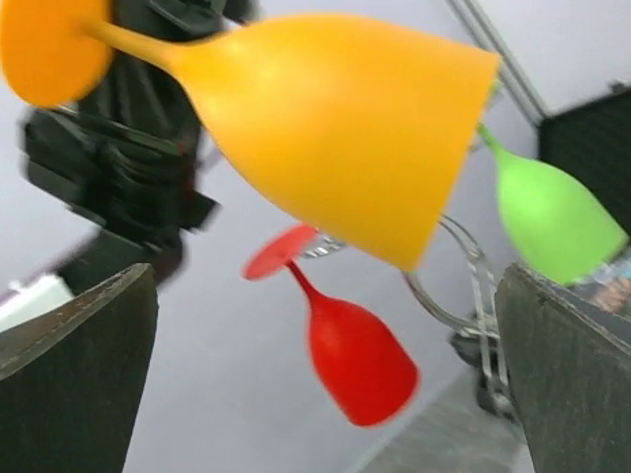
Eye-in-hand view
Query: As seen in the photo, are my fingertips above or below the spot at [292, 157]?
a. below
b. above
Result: a
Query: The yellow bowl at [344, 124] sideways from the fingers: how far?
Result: 0.5 centimeters to the right
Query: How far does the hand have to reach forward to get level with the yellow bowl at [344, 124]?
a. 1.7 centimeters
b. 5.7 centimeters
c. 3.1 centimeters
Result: b
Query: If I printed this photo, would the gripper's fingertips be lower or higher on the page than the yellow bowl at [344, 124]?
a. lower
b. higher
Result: a
